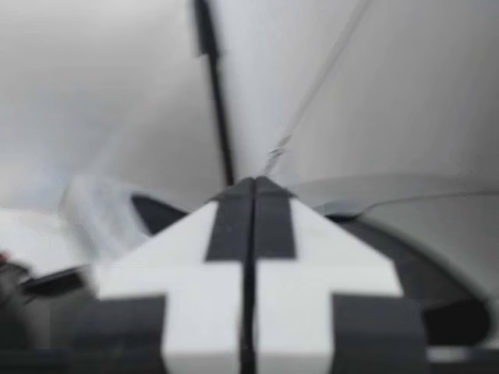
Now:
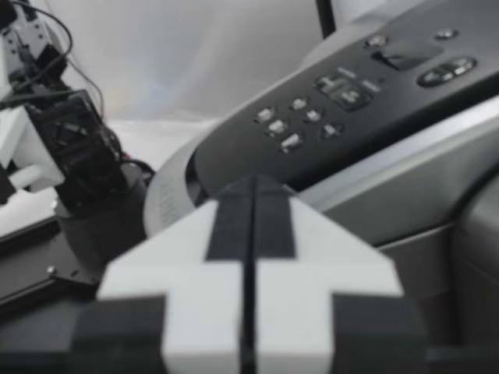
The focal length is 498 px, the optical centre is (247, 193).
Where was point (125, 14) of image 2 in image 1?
[31, 105]
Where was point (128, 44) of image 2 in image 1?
[29, 133]
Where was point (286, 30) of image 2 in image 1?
[190, 147]
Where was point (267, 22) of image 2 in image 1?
[173, 136]
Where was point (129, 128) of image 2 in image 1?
[17, 216]
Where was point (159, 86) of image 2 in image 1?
[56, 179]
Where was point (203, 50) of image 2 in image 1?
[107, 152]
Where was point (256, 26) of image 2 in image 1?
[162, 139]
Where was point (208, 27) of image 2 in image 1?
[114, 131]
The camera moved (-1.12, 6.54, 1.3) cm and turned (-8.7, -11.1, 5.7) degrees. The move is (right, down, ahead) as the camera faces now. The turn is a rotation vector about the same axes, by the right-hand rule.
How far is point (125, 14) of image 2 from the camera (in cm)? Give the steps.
Match in image 1: (31, 105)
Lens distortion: small
With the camera's turn undone = (31, 105) rotated by (8.7, 11.1, -5.7) degrees = (122, 50)
Disparity in y = 50 - 14 = 36 px
Pixels from centre = 50 - 193 = -143 px
Depth = (focal length * move down - pixels from centre * move ahead) / disparity = (498 * 6.54 - (-143) * 1.3) / 36 = (3256.92 - (-185.9)) / 36 = 3442.82 / 36 = 95.6 cm
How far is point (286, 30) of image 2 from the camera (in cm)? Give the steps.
Match in image 1: (190, 147)
Lens distortion: small
With the camera's turn undone = (190, 147) rotated by (8.7, 11.1, -5.7) degrees = (278, 71)
Disparity in y = 71 - 30 = 41 px
Pixels from centre = 71 - 193 = -122 px
Depth = (focal length * move down - pixels from centre * move ahead) / disparity = (498 * 6.54 - (-122) * 1.3) / 41 = (3256.92 - (-158.6)) / 41 = 3415.52 / 41 = 83.3 cm
